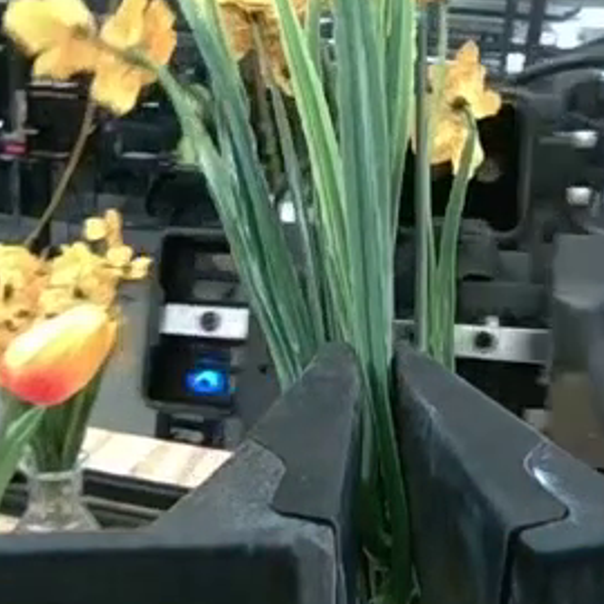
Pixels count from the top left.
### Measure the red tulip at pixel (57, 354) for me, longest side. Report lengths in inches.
Approximately 2 inches

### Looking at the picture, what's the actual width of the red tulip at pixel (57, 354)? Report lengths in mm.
Approximately 32 millimeters

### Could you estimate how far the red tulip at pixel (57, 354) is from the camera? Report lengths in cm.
Approximately 29 centimeters

